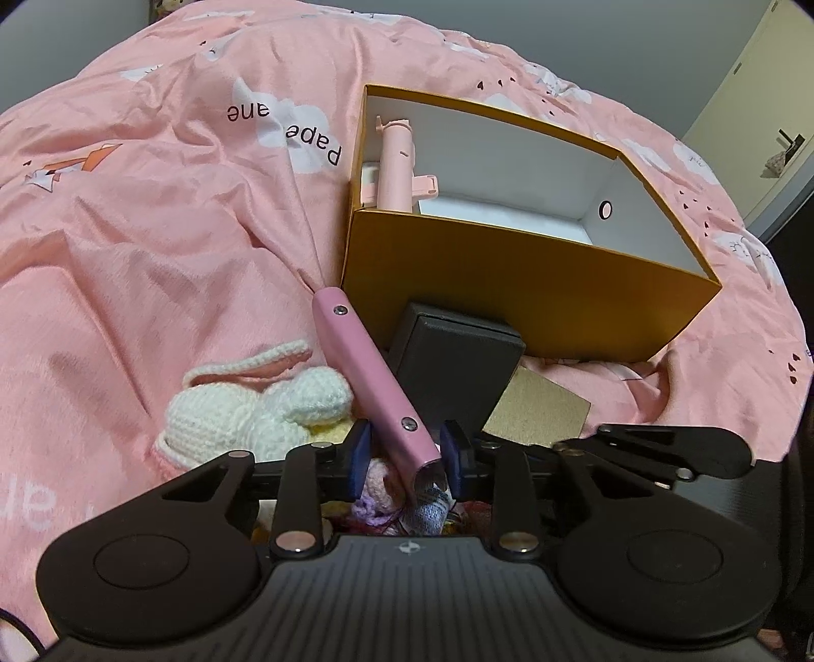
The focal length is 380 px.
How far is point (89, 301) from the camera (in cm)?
14.6
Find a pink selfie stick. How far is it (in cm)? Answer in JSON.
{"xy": [349, 348], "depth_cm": 15.6}
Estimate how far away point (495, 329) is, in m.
0.224
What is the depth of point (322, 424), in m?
0.148
